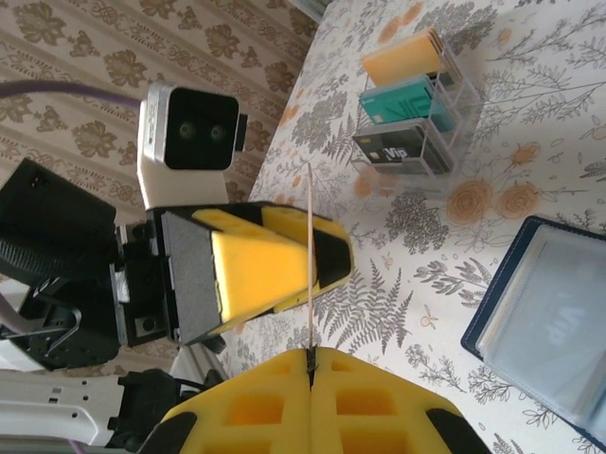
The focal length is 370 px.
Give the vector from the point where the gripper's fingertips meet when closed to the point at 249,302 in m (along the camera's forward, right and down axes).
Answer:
(0.045, -0.022, -0.007)

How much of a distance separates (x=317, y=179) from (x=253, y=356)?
10.38 inches

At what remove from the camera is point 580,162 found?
242 millimetres

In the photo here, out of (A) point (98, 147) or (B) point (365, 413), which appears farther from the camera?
(A) point (98, 147)

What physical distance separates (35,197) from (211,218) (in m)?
0.111

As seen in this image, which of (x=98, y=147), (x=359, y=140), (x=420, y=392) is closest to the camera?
(x=420, y=392)

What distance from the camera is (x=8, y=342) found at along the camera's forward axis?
9.96 inches

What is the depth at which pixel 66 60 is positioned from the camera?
24.46 inches

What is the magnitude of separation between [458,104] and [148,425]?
0.465 metres

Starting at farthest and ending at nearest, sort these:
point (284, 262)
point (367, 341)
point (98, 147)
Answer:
point (98, 147), point (367, 341), point (284, 262)

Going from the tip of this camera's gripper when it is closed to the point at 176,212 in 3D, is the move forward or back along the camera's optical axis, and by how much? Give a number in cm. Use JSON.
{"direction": "forward", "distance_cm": 7.2}

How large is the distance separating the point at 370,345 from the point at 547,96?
0.823ft

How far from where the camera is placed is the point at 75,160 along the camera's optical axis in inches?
25.50

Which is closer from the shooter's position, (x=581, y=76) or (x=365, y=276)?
(x=581, y=76)

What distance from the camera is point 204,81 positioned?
0.733m

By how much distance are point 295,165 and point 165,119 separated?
0.436 m

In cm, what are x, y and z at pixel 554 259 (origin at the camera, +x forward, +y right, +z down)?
(22.3, 15.2, 2.0)

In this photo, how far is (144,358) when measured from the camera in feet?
2.457

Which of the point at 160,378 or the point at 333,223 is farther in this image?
the point at 160,378

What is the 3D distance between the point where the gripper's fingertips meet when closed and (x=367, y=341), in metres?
0.266

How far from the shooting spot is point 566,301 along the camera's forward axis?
0.210 m

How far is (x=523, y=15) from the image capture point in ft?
1.065

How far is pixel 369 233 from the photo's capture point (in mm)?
396

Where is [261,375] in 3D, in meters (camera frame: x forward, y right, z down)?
(0.076, -0.009, 0.031)

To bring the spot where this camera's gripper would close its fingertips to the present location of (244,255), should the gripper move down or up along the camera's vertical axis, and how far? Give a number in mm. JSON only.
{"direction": "up", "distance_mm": 25}

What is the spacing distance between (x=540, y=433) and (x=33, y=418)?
0.445m

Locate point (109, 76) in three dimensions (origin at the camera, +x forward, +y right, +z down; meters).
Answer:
(0.654, -0.351, -0.269)
